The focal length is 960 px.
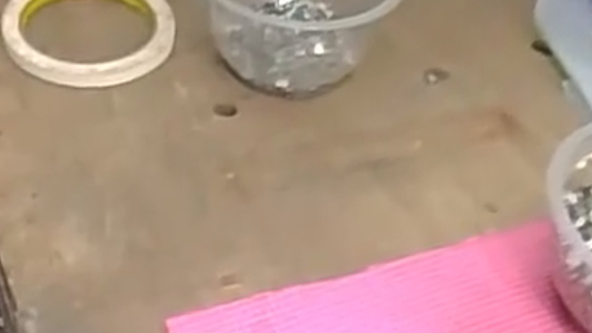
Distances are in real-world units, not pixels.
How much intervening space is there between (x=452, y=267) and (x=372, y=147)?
95 mm

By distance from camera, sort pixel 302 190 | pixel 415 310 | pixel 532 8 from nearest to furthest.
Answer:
pixel 415 310 < pixel 302 190 < pixel 532 8

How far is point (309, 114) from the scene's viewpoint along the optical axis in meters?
0.529

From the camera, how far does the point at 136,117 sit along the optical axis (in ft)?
1.680

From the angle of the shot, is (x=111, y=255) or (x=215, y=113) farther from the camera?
(x=215, y=113)

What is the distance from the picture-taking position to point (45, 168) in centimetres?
48.1

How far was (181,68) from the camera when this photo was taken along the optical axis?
540mm

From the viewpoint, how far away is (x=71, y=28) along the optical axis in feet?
1.833

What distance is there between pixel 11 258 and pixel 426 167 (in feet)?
0.723

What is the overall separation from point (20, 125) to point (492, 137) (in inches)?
10.08

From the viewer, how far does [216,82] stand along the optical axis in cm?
53.8

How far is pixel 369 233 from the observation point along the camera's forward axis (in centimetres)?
48.2

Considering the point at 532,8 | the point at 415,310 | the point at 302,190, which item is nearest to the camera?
the point at 415,310

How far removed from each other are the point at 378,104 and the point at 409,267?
0.409 feet

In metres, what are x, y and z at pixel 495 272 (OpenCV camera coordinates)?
(0.092, 0.049, 0.451)

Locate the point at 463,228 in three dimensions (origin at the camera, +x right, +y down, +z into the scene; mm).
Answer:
(85, 32, 494)

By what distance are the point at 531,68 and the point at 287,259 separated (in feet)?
0.685

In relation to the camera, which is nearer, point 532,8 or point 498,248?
point 498,248

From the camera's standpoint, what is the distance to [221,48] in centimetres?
54.9

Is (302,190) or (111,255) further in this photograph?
(302,190)

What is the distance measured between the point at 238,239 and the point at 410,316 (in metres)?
0.092

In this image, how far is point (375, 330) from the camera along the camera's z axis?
41.7cm

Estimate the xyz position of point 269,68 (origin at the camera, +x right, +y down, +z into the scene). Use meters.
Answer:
(-0.015, -0.054, 0.537)
